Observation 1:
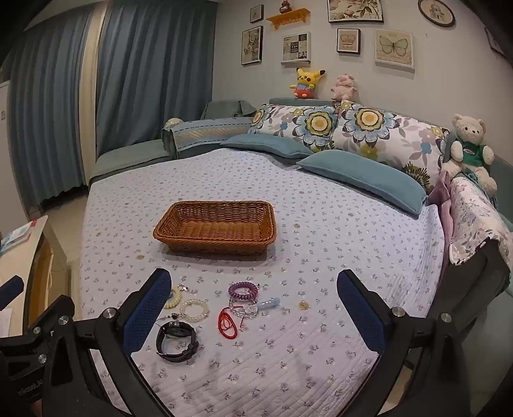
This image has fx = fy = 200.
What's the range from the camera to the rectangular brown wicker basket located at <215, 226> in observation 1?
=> ~537 mm
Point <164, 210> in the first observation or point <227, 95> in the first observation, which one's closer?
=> point <164, 210> in the first observation
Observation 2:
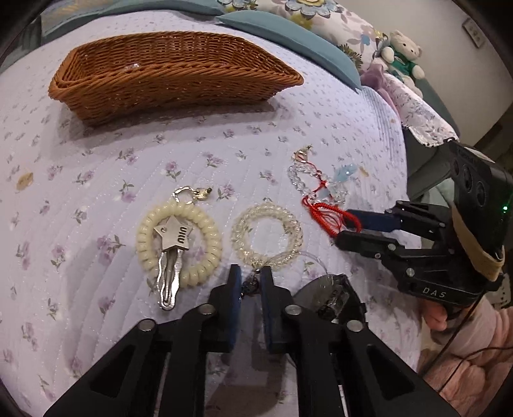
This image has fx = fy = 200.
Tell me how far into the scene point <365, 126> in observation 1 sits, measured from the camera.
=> ~868 mm
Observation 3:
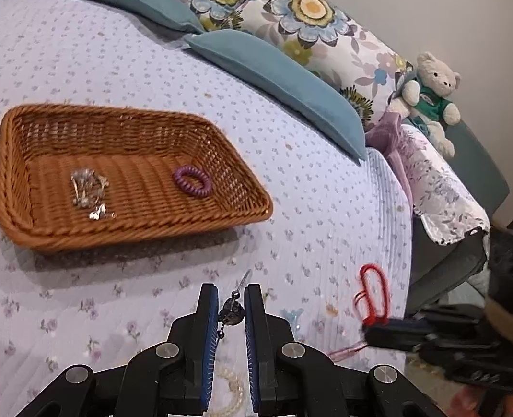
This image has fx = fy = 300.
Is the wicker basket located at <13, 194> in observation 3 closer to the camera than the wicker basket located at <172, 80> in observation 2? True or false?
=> false
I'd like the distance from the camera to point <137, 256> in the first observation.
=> ~420 mm
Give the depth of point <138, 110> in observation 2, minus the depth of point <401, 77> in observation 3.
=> -845 mm
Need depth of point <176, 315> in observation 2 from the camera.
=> ~94 mm
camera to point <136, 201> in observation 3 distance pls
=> ~306 mm
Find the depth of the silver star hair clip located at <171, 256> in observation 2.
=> ~103 mm
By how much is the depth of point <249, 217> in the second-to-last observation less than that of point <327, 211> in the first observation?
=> 508 mm
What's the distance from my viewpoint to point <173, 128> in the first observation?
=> ~1234 mm
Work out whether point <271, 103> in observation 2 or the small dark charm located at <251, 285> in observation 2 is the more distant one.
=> point <271, 103> in observation 2
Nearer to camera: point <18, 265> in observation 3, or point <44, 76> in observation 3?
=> point <18, 265> in observation 3
